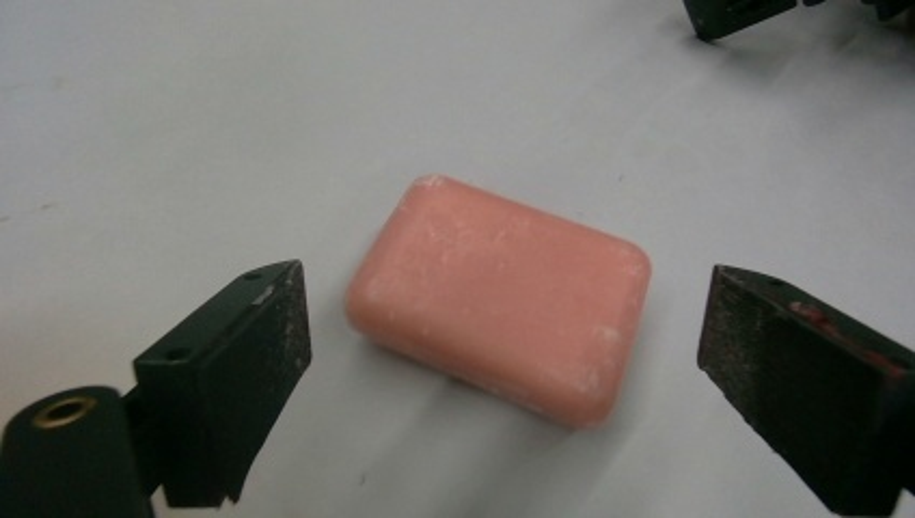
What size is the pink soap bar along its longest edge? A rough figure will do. 7cm
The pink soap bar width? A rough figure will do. 5cm
